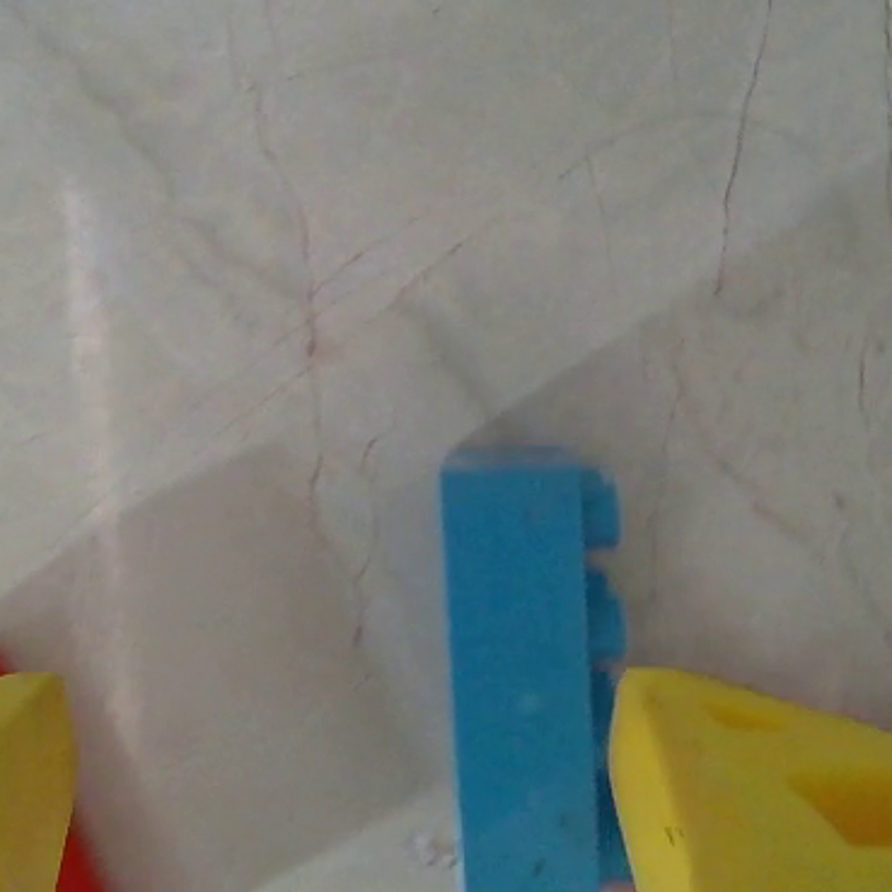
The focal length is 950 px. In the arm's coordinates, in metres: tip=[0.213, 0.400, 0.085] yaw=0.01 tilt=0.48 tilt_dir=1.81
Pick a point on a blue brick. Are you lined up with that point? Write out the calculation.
Blue brick: pixel (530, 680)
Where the gripper would land: (388, 574)
Gap right in the image: about 0.021 m
Gap up in the image: about -0.007 m
Image right, in the arm's axes = (cos(yaw), sin(yaw)) = (cos(0.01), sin(0.01)) = (1.000, 0.010)
Image up, in the arm's axes = (-sin(yaw), cos(yaw)) = (-0.010, 1.000)
Move = gap right * image right + gap up * image up = 0.021 * (1.000, 0.010) + (-0.007) * (-0.010, 1.000) = (0.021, -0.007) m
Target = tip + move = (0.213, 0.400) + (0.021, -0.007) = (0.234, 0.393) m
Length of the move = sqrt(0.021^2 + (-0.007)^2) = 0.022 m
Lined up (within 0.02 m)? 0.022 >= 0.02, so no
